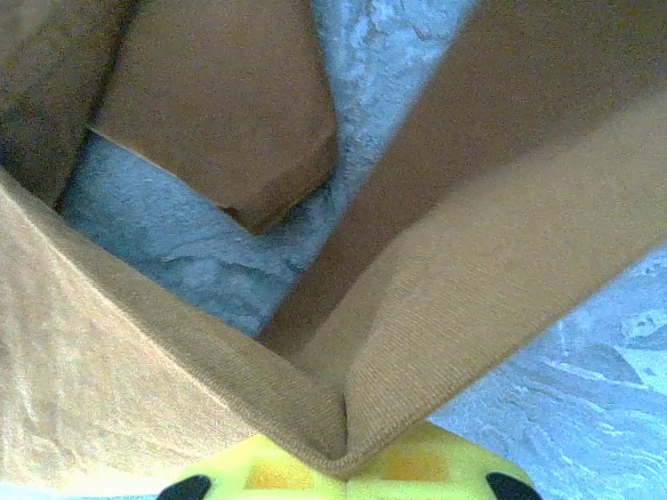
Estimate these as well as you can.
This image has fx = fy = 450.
> The point at 219,163 or the point at 663,7: which one is farther away from the camera?
The point at 219,163 is further.
> The point at 327,23 or the point at 664,291, which one's closer?
Going with the point at 664,291.
> Judging from the image, how far is the point at 327,23 from the point at 219,163?
Estimated: 3.9 inches.
> Can you estimate how far the point at 506,137 is from the point at 515,122?
Somewhere around 0.3 inches.
